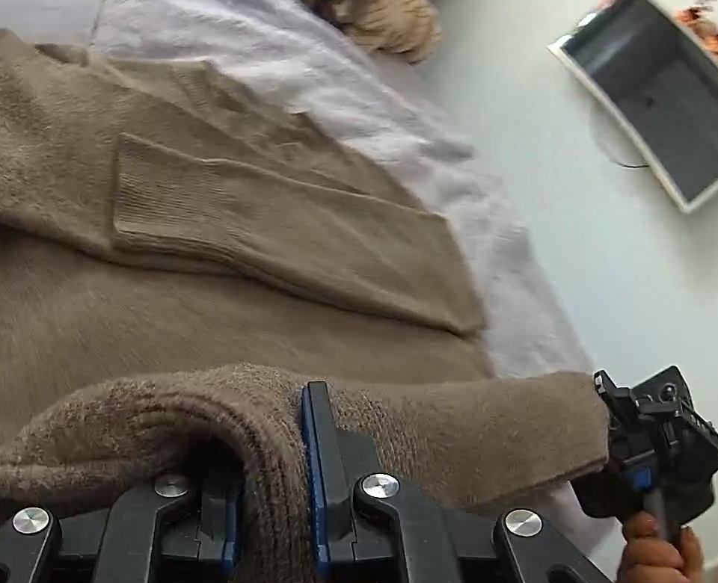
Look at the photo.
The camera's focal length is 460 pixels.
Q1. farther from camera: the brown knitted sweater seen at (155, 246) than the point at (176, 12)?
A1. nope

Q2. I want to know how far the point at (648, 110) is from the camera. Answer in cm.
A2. 114.4 cm

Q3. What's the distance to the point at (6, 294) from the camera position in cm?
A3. 15.1 cm

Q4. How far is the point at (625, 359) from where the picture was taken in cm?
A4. 123.7 cm

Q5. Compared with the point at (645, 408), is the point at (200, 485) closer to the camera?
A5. yep

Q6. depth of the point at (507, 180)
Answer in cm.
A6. 155.5 cm

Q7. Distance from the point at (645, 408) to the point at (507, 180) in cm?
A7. 140.2 cm

